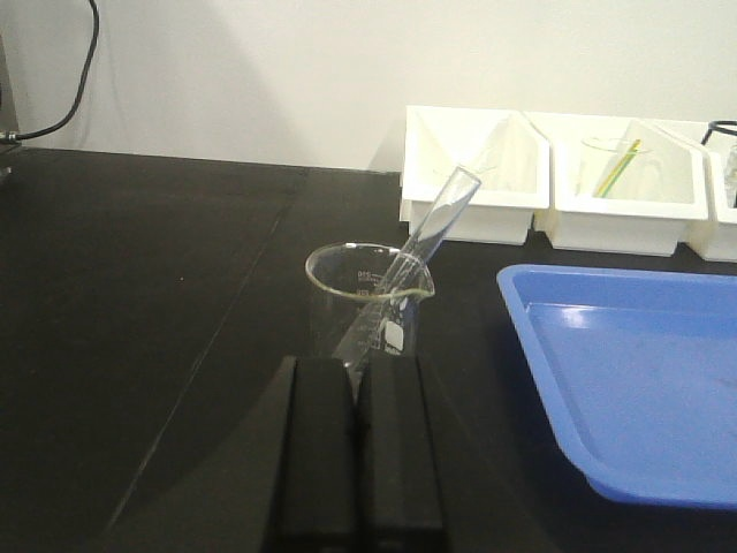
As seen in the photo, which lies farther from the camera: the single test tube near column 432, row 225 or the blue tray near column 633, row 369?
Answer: the blue tray
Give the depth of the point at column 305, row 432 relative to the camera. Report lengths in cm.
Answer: 9.1 cm
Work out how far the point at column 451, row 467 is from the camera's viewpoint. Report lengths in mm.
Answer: 81 mm
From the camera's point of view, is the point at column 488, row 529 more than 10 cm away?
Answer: no
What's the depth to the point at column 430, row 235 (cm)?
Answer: 33.8 cm
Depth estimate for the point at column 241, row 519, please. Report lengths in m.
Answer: 0.066 m
